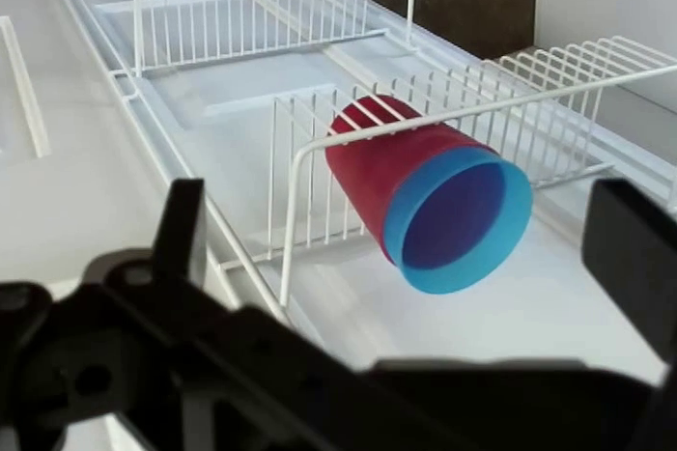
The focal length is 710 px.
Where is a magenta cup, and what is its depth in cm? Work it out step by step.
Location: (438, 195)
Edge pixels: (403, 131), (488, 273)
Size in the image = √((488 − 403)² + (273 − 131)²) = 165 px
True size ≈ 8.3 cm
Distance = focal length × true size / size in the image = 710 × 8.3 / 165 = 35.7 cm
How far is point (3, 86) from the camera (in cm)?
70.3
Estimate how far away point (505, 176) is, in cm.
34.4
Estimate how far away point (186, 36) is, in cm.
80.8
